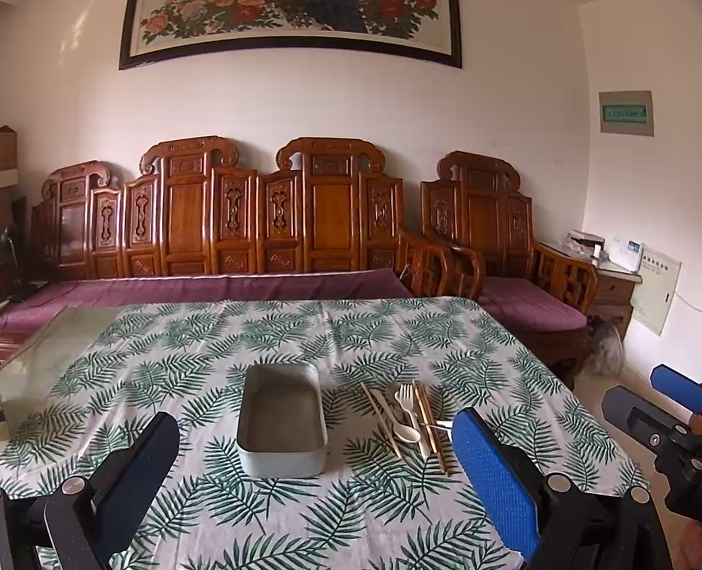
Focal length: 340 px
Point (223, 396) appears at a camera distance of 0.54 m.
The camera depth at point (361, 93) is 1.49 m.
Point (259, 226) is at a depth of 1.52 m.
Measured from the camera, point (338, 263) is 1.61 m away.
Seen from the camera, point (561, 270) lies at a depth of 1.48 m.
The camera sees point (71, 216) at a depth of 1.34 m.
